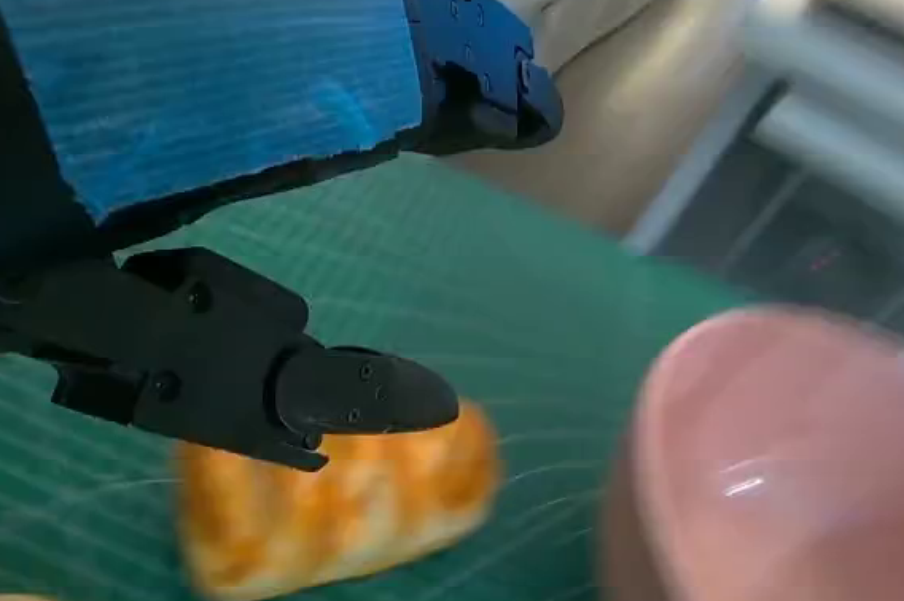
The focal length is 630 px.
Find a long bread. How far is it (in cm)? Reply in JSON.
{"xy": [330, 506], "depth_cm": 19.9}
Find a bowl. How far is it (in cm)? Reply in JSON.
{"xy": [790, 515], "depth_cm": 28.2}
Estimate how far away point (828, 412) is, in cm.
26.9
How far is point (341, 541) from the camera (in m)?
0.200
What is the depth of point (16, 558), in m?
0.198
